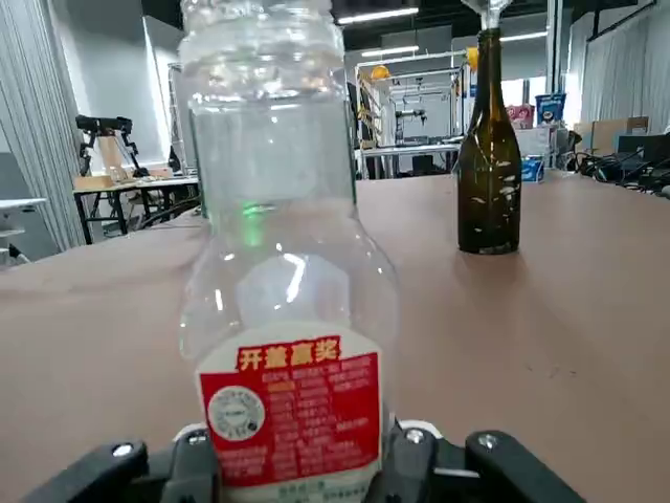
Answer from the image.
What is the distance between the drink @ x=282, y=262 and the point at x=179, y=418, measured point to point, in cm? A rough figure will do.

Somewhere around 21 cm.

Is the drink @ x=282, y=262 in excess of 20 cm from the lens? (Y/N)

N

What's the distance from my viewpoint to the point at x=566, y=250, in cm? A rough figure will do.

The depth is 56 cm.

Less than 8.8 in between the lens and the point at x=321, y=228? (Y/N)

Y

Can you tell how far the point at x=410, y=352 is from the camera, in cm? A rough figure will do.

It's about 33 cm away.

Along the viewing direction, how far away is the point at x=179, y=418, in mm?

Estimated at 266 mm.

